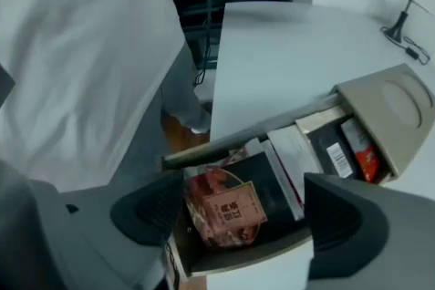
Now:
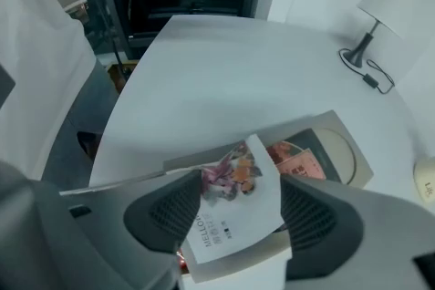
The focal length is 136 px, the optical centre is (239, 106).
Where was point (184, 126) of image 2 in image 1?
[299, 81]
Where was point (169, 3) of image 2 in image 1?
[199, 0]
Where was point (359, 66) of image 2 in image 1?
[400, 41]
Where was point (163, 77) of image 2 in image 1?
[256, 47]
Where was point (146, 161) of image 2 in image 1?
[277, 111]
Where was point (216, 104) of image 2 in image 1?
[315, 65]
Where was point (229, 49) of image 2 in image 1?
[298, 27]
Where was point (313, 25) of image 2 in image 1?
[351, 7]
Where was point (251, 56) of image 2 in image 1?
[319, 32]
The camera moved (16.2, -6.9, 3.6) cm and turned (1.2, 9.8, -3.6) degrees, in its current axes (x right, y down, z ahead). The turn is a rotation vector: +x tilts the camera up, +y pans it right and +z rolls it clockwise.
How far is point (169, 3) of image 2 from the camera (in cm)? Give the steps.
Same point in image 1: (199, 0)
Lens distortion: too large to triangulate
Estimated depth ≈ 114.4 cm
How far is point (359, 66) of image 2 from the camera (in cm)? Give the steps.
Same point in image 1: (400, 41)
Lens distortion: too large to triangulate
Estimated depth ≈ 44.2 cm
